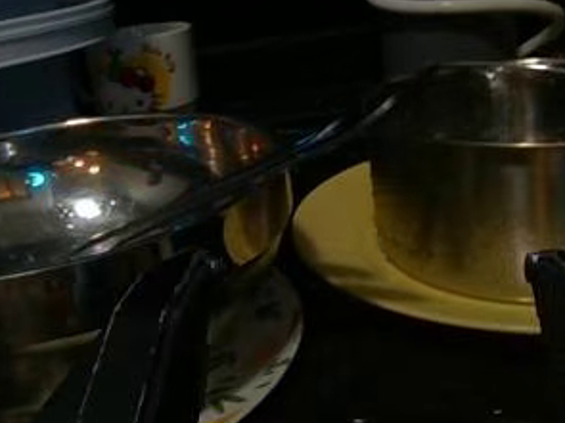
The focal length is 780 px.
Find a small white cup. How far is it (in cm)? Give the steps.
Pixel: (144, 71)
Edge pixels: (93, 73), (194, 63)
Size in pixels = √((194 − 93)² + (73 − 63)²) = 101 px
Physical size ≈ 7.3 cm
Depth = focal length × physical size ÷ size in pixels = 780 × 7.3 ÷ 101 = 56.4 cm
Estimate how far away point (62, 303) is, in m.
0.23
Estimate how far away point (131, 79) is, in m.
0.56
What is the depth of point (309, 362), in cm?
28.2
